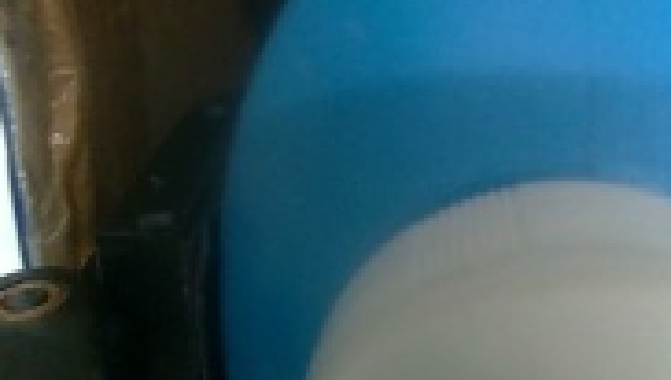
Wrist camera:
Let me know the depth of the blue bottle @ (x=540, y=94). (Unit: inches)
2.7

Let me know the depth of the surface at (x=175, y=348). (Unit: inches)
3.1

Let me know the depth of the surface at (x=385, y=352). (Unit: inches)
2.1

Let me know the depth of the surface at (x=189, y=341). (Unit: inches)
3.1

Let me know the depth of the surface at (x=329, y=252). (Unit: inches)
3.0

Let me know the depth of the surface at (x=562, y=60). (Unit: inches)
2.7

